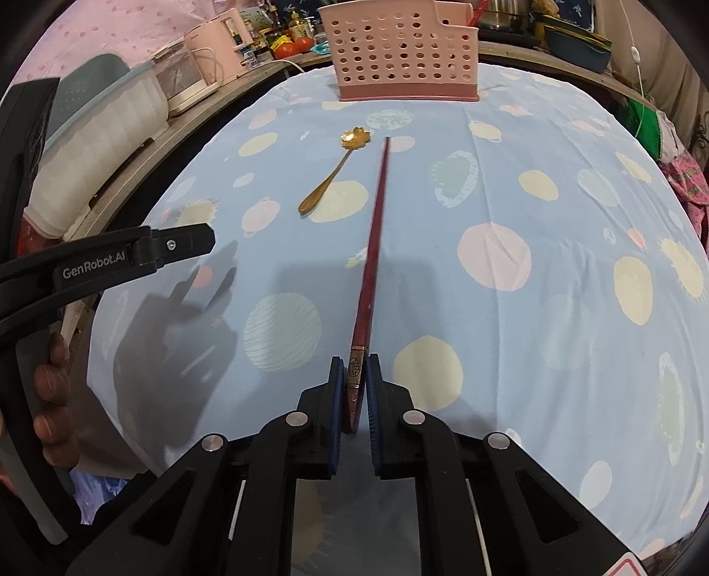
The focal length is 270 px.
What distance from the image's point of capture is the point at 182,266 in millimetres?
197

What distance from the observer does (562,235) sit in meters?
0.14

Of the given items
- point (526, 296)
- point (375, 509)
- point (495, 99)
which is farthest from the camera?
point (495, 99)

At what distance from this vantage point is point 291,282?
0.16 m

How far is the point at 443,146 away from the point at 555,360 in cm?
19.0

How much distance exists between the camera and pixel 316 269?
0.532 feet

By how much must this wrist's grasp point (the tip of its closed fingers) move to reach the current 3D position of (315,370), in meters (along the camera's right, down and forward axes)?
(-0.021, -0.001, 0.002)

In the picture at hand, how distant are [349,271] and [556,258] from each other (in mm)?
126

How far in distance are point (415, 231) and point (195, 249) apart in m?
0.13

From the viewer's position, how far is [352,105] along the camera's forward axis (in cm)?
28.0

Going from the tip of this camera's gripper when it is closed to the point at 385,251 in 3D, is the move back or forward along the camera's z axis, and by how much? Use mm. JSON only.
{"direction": "forward", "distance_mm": 29}

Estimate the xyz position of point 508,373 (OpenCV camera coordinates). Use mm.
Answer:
(70, 35, 110)

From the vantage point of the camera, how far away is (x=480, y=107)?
0.24 metres

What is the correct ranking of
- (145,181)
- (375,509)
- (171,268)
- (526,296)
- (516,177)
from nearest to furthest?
(375,509)
(526,296)
(516,177)
(171,268)
(145,181)

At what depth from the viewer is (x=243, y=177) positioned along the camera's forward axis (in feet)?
0.80

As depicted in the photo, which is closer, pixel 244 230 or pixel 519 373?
pixel 519 373

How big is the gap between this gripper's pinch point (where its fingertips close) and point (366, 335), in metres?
0.02

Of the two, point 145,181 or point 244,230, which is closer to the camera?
point 244,230

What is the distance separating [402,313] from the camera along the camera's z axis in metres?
0.14

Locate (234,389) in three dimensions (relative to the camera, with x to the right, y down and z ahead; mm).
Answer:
(-66, 50, 134)

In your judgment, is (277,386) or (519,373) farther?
(277,386)

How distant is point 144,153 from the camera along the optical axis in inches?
13.90

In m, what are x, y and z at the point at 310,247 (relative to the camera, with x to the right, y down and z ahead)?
(-0.029, -0.032, 0.172)

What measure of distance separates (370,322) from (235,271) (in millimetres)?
104

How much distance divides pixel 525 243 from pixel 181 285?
24.6cm

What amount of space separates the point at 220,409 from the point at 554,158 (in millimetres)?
317

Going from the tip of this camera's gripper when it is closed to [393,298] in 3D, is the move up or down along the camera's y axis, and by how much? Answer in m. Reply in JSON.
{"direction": "up", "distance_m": 0.036}
